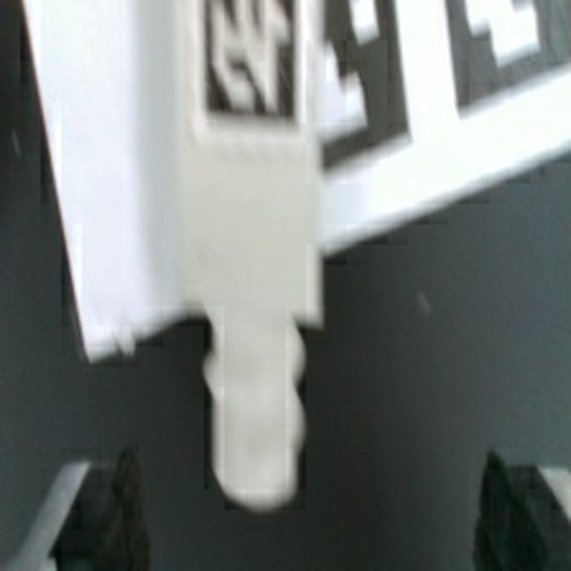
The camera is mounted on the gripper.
I want to know how far the surface at column 90, row 233 is from the camera. Use inches. Tell me briefly. Answer: Approximately 5 inches.
How far into the scene is the surface at column 391, row 212, counting from the camera, in inches? Tell me briefly. Answer: 5 inches or so.
Estimate the true distance between the surface at column 381, row 483 and the surface at column 90, row 284. Use inches. Tell me briefly. Answer: Somewhere around 4 inches.
